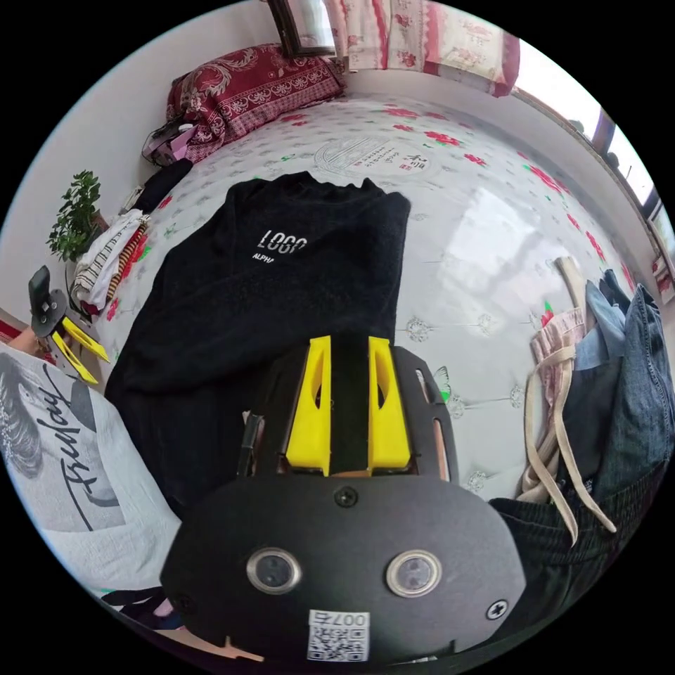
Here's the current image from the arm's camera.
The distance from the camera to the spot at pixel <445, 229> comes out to 35.2 cm.
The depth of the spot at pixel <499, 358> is 26.9 cm.
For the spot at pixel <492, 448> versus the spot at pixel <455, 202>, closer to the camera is the spot at pixel <492, 448>.
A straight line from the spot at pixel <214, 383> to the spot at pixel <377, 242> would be 34.7 cm long.
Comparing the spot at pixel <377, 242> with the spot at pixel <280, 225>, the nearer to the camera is the spot at pixel <377, 242>.
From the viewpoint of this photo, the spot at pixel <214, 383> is 27.7 cm away.
